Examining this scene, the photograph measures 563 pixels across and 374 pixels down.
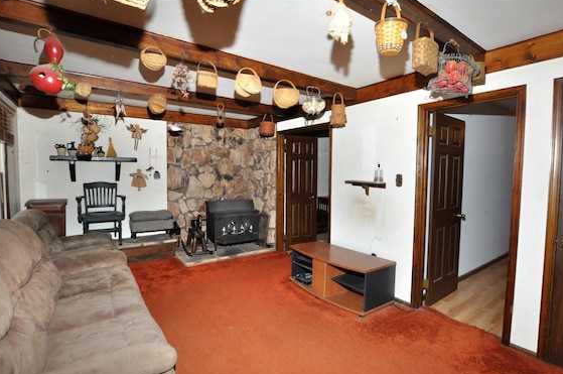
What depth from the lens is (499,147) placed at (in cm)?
404

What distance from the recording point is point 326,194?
719 cm

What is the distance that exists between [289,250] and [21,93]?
14.2 ft

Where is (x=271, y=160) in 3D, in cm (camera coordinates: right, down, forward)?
(-17, -45, 514)

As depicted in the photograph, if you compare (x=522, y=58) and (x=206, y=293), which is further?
(x=206, y=293)

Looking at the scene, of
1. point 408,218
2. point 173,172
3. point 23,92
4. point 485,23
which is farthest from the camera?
point 173,172

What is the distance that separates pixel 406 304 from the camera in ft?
9.91

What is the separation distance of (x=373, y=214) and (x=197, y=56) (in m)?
2.40

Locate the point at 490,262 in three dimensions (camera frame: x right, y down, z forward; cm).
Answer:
(301, 109, 415)

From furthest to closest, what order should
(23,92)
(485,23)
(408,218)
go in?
(23,92)
(408,218)
(485,23)

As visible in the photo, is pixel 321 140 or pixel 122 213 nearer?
pixel 122 213

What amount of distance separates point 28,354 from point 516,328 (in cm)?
308

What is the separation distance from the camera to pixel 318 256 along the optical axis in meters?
3.17

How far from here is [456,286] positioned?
3.42m

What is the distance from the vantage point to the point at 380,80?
10.3 ft

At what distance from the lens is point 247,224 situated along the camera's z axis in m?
4.84

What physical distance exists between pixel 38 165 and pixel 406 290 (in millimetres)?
5122

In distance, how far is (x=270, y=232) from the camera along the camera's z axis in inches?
204

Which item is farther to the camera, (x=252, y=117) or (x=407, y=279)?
(x=252, y=117)

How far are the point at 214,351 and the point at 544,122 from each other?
2.94 m

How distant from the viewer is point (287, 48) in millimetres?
2383

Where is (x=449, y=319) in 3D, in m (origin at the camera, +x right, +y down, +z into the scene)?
(1.58, 1.24, 2.72)

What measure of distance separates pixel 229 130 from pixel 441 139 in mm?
3766
